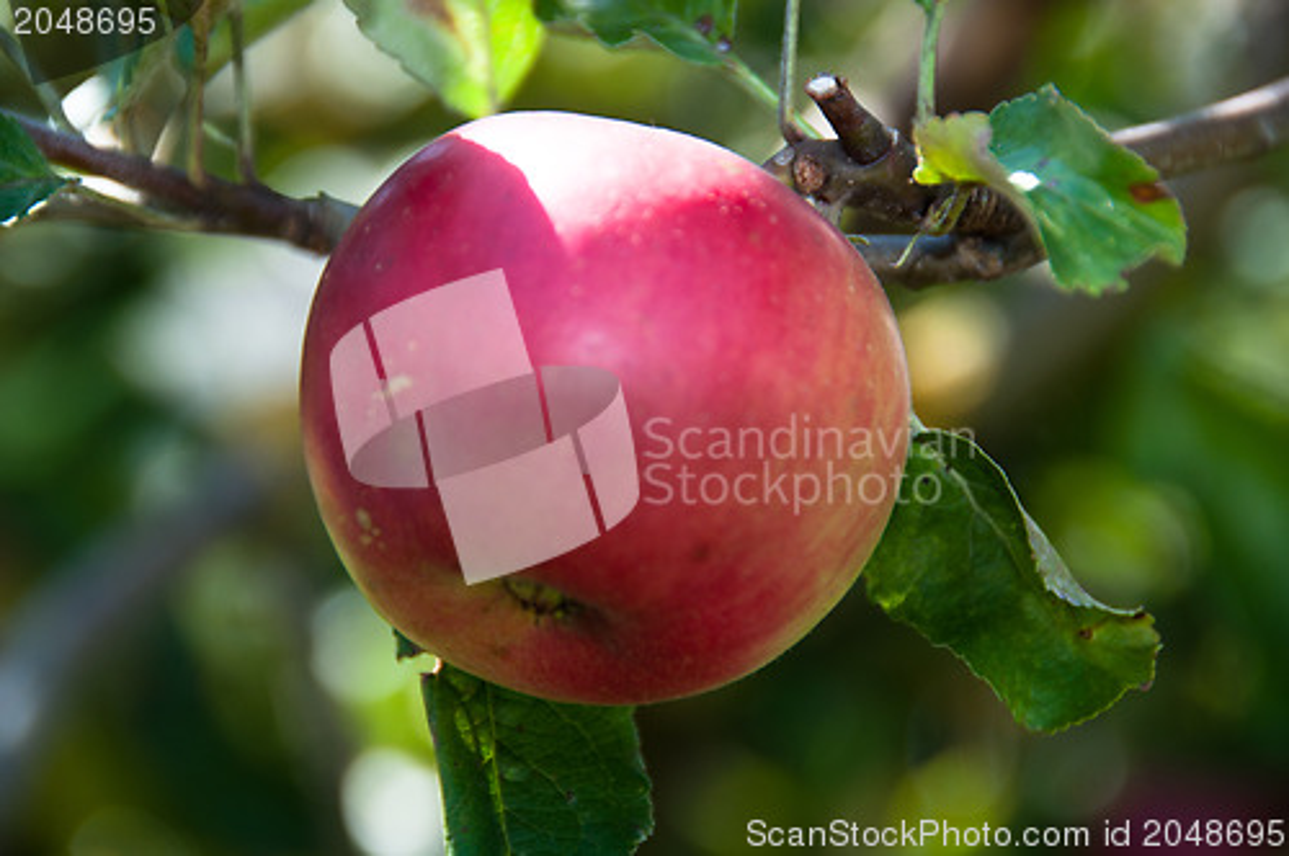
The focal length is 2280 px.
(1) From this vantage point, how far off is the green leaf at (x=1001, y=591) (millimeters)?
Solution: 326 millimeters
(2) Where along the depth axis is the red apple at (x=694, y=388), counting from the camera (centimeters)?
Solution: 26.5 centimeters
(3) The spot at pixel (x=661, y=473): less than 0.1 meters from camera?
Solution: no
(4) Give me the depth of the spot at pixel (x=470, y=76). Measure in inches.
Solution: 14.2 inches
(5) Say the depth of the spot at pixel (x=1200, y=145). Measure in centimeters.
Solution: 38.4 centimeters
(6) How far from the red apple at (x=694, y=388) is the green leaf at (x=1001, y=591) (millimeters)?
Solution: 81 millimeters
